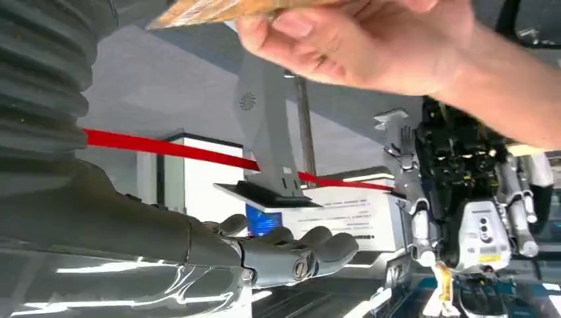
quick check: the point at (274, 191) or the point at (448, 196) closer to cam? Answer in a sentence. Looking at the point at (274, 191) and the point at (448, 196), the camera sits closer to the point at (274, 191).
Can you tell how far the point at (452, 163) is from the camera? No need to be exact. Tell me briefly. The camera depth at the point at (452, 163) is 6 feet.
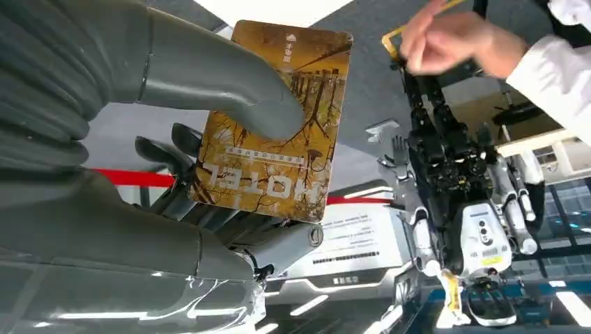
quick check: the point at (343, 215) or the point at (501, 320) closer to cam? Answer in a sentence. Looking at the point at (343, 215) and the point at (501, 320), the camera sits closer to the point at (501, 320).
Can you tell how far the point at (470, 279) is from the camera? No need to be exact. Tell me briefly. The camera depth at the point at (470, 279) is 6 feet.
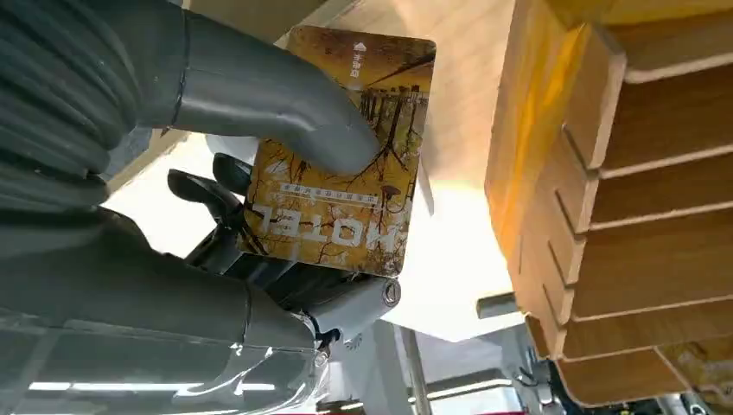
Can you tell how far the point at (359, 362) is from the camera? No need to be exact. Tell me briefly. The camera depth at the point at (359, 362) is 5 feet.
